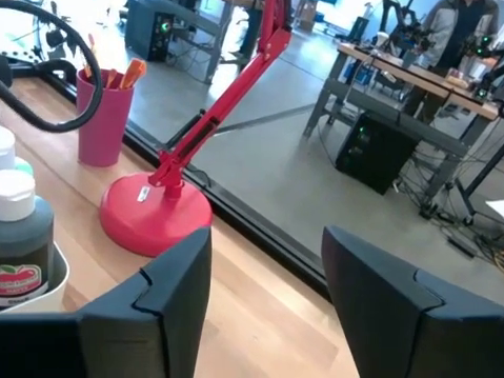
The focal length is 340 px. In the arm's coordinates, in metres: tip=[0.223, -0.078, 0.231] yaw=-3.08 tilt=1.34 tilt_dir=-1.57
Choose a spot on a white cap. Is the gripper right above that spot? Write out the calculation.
White cap: pixel (8, 183)
Going straight down, the gripper lands: below the picture
Offset right in the picture ≈ -0.139 m
Offset up in the picture ≈ 0.094 m
Picture right, in the arm's axes = (cos(yaw), sin(yaw)) = (cos(-3.08), sin(-3.08)) = (-0.998, -0.062)
Picture up, in the arm's axes = (-sin(yaw), cos(yaw)) = (0.062, -0.998)
Move = offset right × picture right + offset up × picture up = -0.139 × (-0.998, -0.062) + 0.094 × (0.062, -0.998) = (0.145, -0.085) m
Goal = tip + move = (0.223, -0.078) + (0.145, -0.085) = (0.368, -0.163) m
Length of the move = √(0.145² + (-0.085)²) = 0.168 m
Lined up (within 0.02 m)? 0.168 ≥ 0.02, so no
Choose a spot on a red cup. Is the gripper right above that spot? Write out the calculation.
Red cup: pixel (102, 131)
Going straight down, the gripper lands: below the picture
Offset right in the picture ≈ -0.170 m
Offset up in the picture ≈ 0.367 m
Picture right, in the arm's axes = (cos(yaw), sin(yaw)) = (cos(-3.08), sin(-3.08)) = (-0.998, -0.062)
Picture up, in the arm's axes = (-sin(yaw), cos(yaw)) = (0.062, -0.998)
Move = offset right × picture right + offset up × picture up = -0.170 × (-0.998, -0.062) + 0.367 × (0.062, -0.998) = (0.192, -0.356) m
Goal = tip + move = (0.223, -0.078) + (0.192, -0.356) = (0.415, -0.434) m
Length of the move = √(0.192² + (-0.356)²) = 0.404 m
Lined up (within 0.02 m)? 0.404 ≥ 0.02, so no
